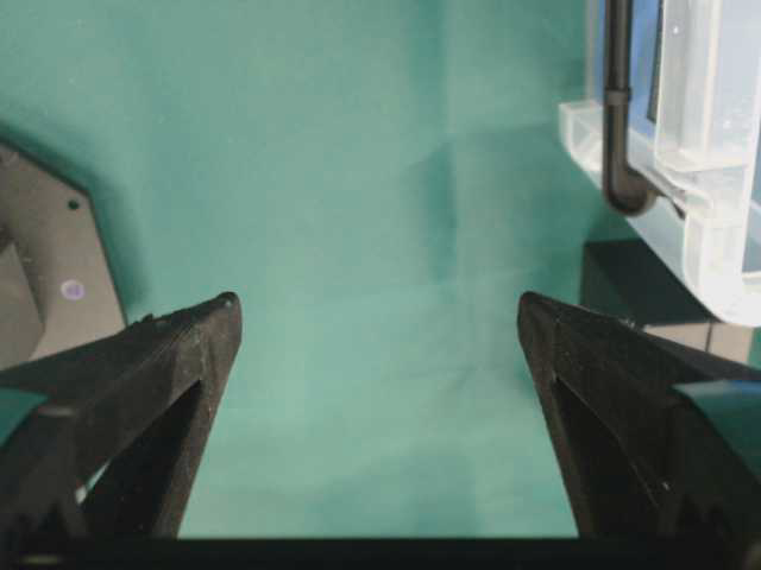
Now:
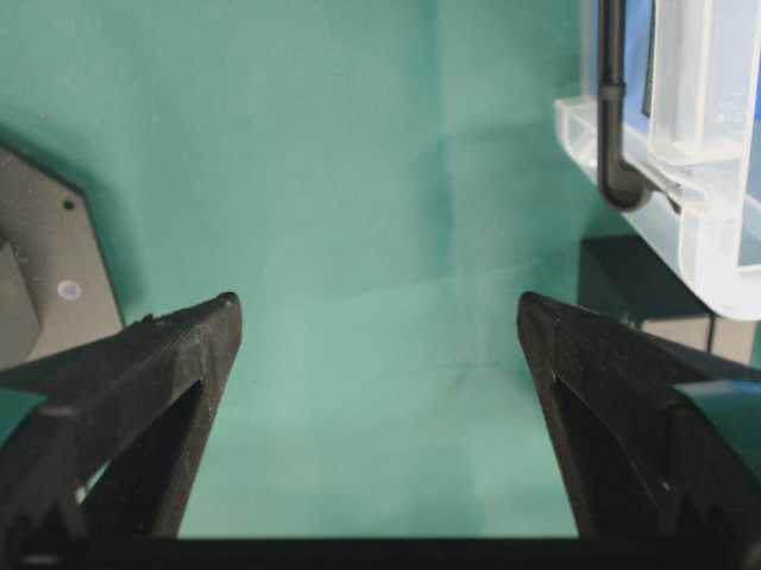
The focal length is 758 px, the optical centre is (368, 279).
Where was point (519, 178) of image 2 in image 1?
[522, 181]
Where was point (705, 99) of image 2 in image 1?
[712, 106]
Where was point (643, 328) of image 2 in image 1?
[644, 329]
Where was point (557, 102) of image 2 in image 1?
[561, 106]
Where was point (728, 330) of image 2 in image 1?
[725, 335]
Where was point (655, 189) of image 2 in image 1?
[660, 194]
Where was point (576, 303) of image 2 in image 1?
[576, 304]
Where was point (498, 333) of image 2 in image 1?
[500, 335]
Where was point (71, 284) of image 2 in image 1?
[75, 284]
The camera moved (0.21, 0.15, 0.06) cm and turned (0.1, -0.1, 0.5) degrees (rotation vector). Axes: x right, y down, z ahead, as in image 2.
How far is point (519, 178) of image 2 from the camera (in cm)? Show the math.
In image 1: (522, 181)
Lens distortion: small
With the camera's turn undone = (522, 181) rotated by (-0.1, 0.1, -0.5) degrees = (522, 181)
Disparity in x = 522 − 519 = 3 px, too small to triangulate
Depth ≈ 39.5 cm
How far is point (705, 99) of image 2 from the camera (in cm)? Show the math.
In image 1: (712, 106)
Lens distortion: small
With the camera's turn undone = (712, 106) rotated by (-0.1, 0.1, -0.5) degrees = (712, 104)
Disparity in x = 712 − 705 = 7 px, too small to triangulate
Depth ≈ 21.6 cm
